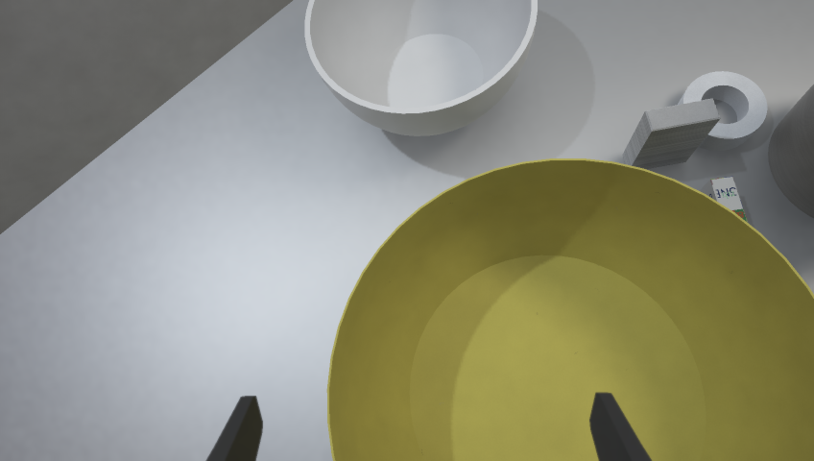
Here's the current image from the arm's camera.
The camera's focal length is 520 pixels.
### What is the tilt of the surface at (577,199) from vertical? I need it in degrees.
11

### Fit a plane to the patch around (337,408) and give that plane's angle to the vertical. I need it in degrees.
1

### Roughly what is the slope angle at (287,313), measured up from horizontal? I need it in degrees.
0

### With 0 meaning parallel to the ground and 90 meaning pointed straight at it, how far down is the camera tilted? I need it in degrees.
70

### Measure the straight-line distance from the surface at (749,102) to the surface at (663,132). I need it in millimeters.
95

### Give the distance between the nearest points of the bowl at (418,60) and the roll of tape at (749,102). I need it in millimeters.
122

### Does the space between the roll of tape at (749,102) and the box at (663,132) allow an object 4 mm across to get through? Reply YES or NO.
YES

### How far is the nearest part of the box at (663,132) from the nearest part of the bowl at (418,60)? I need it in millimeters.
85

